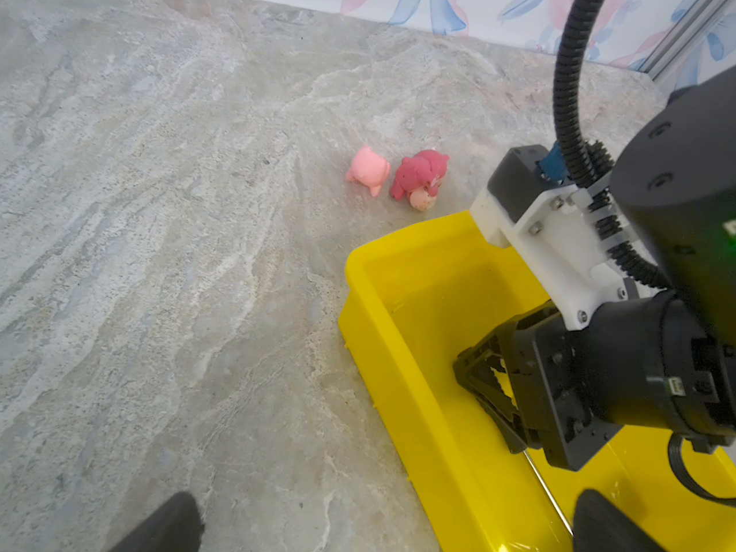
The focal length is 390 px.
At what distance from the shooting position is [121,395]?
22.7cm

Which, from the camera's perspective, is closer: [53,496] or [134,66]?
[53,496]

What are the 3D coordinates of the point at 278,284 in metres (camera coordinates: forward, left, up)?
(0.285, 0.064, -0.006)

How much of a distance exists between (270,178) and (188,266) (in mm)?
98

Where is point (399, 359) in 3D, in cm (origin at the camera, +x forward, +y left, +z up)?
(20.1, -1.7, -4.1)

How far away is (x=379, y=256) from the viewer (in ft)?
0.747

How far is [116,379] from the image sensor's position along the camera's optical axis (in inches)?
9.07

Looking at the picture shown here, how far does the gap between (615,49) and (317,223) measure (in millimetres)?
674

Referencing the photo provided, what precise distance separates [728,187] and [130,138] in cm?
35.6

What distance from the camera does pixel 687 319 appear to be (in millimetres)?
147

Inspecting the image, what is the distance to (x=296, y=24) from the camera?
441 mm

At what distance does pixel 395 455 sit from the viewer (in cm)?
24.9

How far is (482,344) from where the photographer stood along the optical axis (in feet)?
0.789

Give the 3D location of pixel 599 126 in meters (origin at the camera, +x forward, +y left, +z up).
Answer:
(0.533, -0.327, 0.197)

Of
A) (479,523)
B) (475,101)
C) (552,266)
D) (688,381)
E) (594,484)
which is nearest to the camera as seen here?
(688,381)

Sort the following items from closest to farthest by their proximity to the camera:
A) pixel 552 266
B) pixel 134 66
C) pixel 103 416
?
pixel 552 266 → pixel 103 416 → pixel 134 66

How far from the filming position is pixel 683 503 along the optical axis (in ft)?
0.813

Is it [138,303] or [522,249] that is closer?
[522,249]

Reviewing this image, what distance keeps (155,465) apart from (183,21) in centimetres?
37.6

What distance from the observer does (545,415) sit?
0.589 ft

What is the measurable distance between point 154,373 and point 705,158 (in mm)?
269

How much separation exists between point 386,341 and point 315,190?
17.5cm

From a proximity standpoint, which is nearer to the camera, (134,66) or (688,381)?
(688,381)
